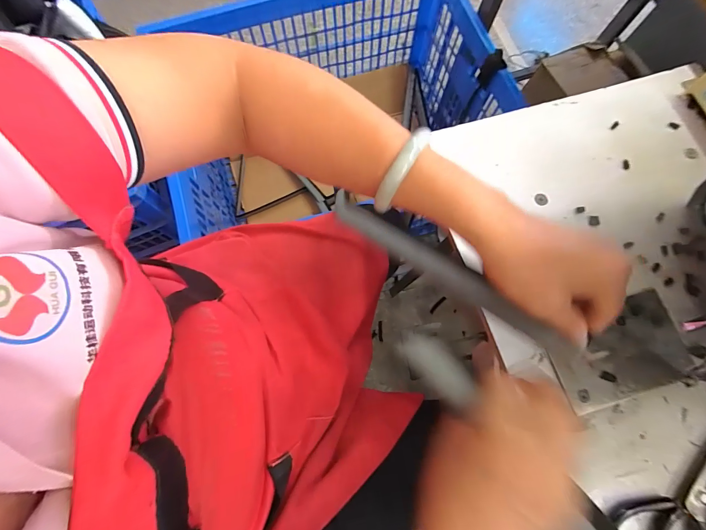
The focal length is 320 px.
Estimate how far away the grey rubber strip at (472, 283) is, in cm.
33.7
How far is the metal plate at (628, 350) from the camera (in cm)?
32.7
